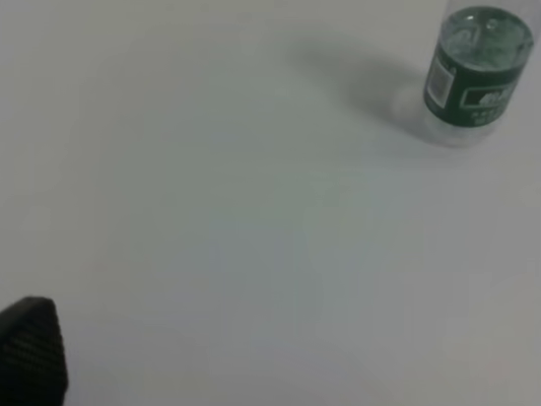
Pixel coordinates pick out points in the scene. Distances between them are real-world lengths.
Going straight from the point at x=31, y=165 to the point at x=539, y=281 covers 32 cm.
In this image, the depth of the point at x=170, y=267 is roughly 36 cm.
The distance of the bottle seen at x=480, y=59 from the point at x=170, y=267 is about 21 cm.
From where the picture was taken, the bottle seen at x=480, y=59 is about 35 cm away.
